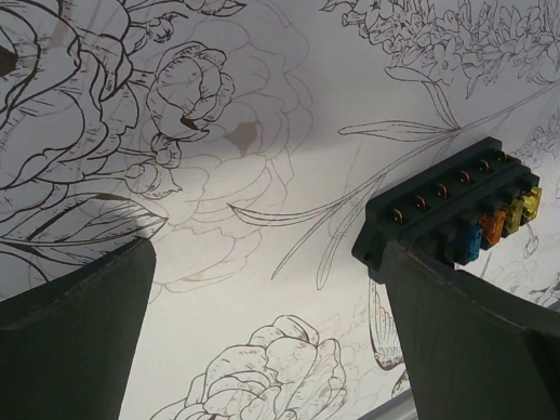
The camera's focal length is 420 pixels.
From where the picture was taken, the surface at (x=121, y=238) is about fifteen centimetres away.
The 3D distance between the surface at (x=116, y=174) and the surface at (x=213, y=391) comes to thirteen centimetres.
Between the surface at (x=116, y=174) and the surface at (x=376, y=147), the one that comes first in depth is the surface at (x=116, y=174).
The real-world distance between the surface at (x=412, y=104) and the surface at (x=136, y=188) is approximately thirteen centimetres.
